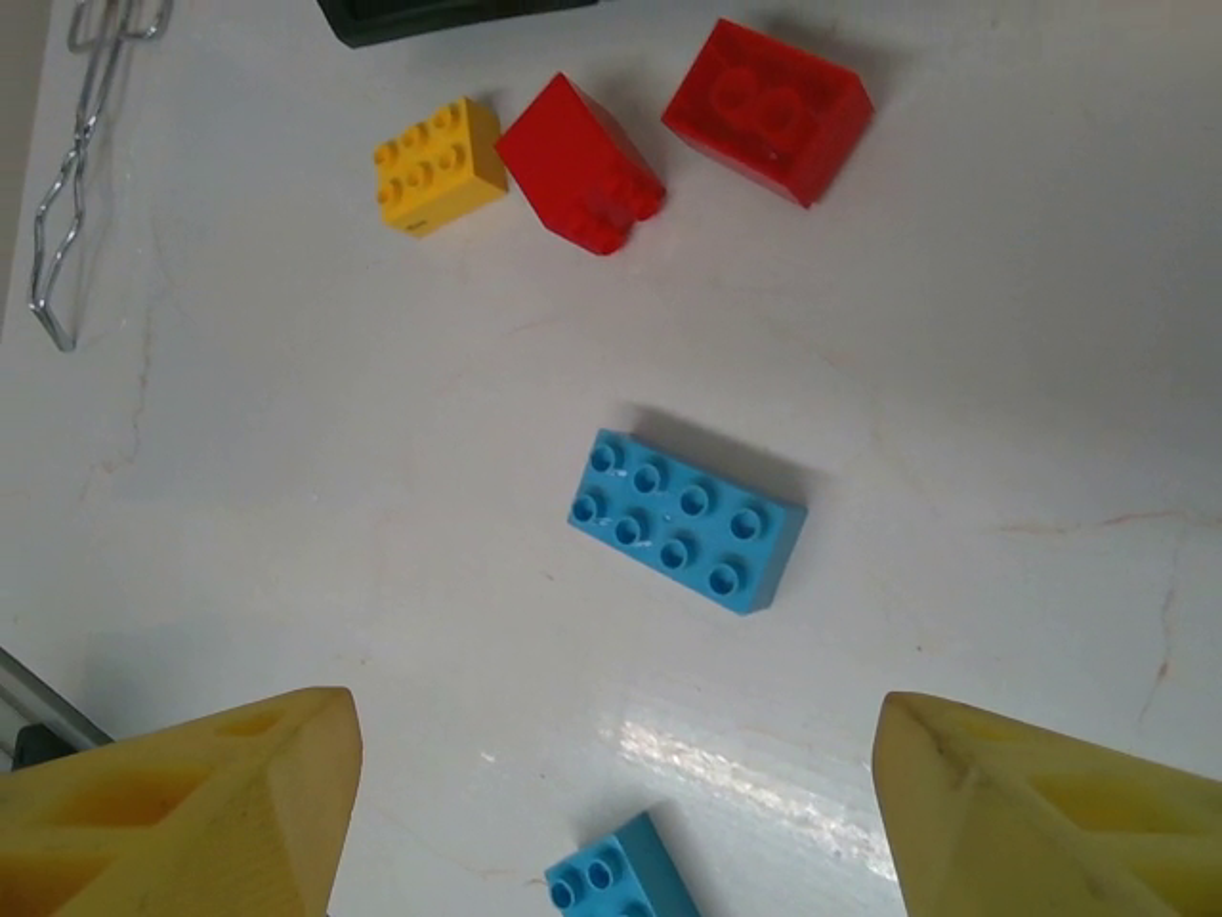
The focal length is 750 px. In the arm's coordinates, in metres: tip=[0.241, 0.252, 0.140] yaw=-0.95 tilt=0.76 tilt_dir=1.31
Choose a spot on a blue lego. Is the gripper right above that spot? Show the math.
Blue lego: pixel (686, 520)
Where the gripper would land: (860, 622)
Gap right in the image: about -0.042 m
Gap up in the image: about 0.027 m
Image right, in the arm's axes = (cos(yaw), sin(yaw)) = (cos(-0.95), sin(-0.95)) = (0.582, -0.813)
Image up, in the arm's axes = (-sin(yaw), cos(yaw)) = (0.813, 0.582)
Move = gap right * image right + gap up * image up = -0.042 * (0.582, -0.813) + 0.027 * (0.813, 0.582) = (-0.002, 0.050) m
New position = tip + move = (0.241, 0.252) + (-0.002, 0.050) = (0.239, 0.302) m
Length of the move = sqrt((-0.002)^2 + 0.050^2) = 0.050 m
Lined up (within 0.02 m)? 0.050 >= 0.02, so no
